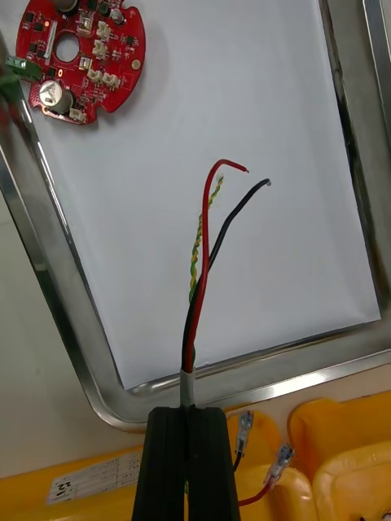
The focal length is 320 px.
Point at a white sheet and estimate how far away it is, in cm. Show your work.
Position in the image: (130, 198)
Endpoints: (65, 212), (342, 137)
Apparent span = √((342 − 65)² + (212 − 137)²) = 287 px
Real span ≈ 20.9 cm
Distance = focal length × real span ÷ apparent span = 320 × 20.9 ÷ 287 = 23.3 cm
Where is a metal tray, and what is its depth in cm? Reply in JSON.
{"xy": [26, 181], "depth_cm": 21.4}
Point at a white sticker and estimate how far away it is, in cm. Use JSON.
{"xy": [126, 469], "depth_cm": 25.2}
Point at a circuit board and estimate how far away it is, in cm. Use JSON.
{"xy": [107, 62], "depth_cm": 20.8}
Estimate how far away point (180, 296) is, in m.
0.25
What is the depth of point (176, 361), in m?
0.26
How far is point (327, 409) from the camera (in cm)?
26.4
